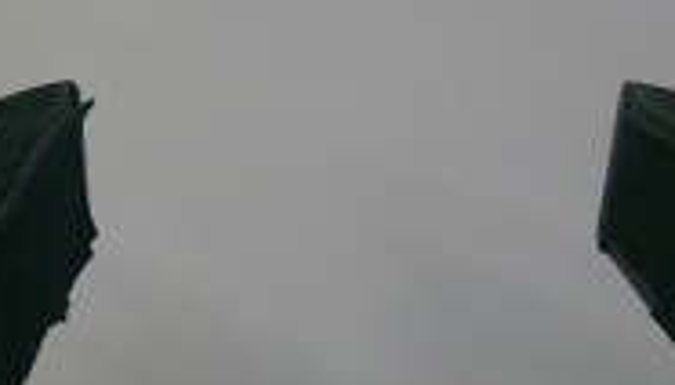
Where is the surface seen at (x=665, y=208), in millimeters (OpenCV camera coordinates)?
(38, 2, 95)

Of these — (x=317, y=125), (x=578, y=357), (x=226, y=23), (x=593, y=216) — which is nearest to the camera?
(x=578, y=357)

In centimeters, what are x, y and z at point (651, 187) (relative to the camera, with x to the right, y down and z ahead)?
(3.7, -0.1, 9.8)

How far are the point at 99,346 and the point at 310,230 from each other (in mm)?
56

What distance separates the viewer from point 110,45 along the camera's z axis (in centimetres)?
25.0

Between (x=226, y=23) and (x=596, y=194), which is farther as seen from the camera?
(x=226, y=23)

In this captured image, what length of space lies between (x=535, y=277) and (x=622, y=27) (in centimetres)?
10.5

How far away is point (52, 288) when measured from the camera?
8.8cm

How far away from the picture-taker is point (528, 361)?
0.170 metres

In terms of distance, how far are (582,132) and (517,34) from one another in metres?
0.046

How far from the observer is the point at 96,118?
0.226 meters

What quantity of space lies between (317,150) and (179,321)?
0.203 feet

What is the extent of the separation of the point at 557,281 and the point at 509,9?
108 mm

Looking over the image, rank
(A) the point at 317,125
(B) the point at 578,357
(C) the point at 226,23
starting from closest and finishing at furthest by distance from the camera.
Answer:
(B) the point at 578,357 < (A) the point at 317,125 < (C) the point at 226,23

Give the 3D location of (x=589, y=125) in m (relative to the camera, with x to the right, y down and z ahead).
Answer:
(0.068, -0.019, 0.218)

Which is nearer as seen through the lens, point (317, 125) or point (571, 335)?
point (571, 335)

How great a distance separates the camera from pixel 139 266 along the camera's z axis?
188 mm

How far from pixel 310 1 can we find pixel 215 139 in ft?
0.239

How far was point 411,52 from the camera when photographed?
244 millimetres

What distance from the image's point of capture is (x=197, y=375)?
16.9cm

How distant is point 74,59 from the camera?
0.246 m

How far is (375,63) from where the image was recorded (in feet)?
0.789

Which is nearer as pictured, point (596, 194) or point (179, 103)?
point (596, 194)
